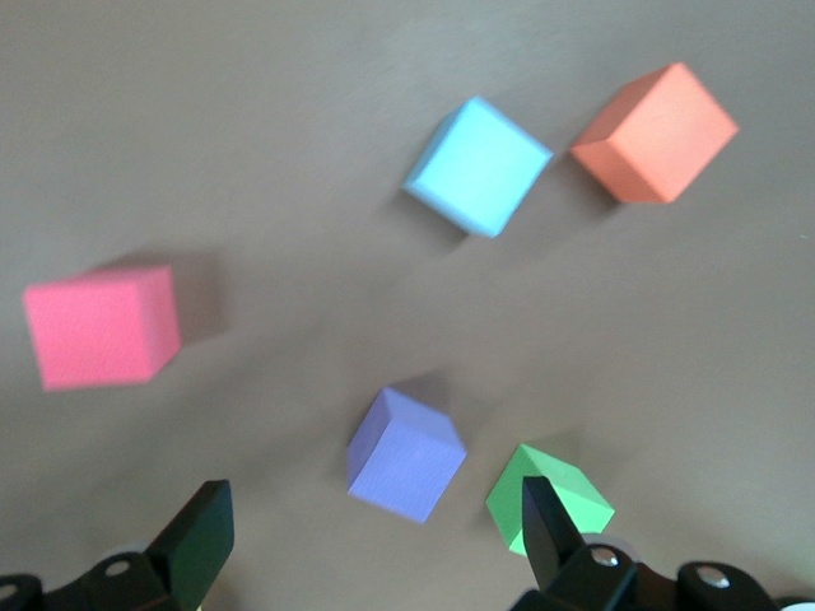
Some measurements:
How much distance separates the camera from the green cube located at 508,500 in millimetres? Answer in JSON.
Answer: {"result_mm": 388}
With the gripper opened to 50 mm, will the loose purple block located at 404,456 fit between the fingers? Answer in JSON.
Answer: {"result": false}
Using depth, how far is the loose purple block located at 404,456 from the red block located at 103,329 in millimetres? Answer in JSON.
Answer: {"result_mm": 201}
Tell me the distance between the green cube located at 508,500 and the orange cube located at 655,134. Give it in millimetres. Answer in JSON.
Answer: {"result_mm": 284}
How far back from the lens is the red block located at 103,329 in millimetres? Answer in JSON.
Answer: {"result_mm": 286}
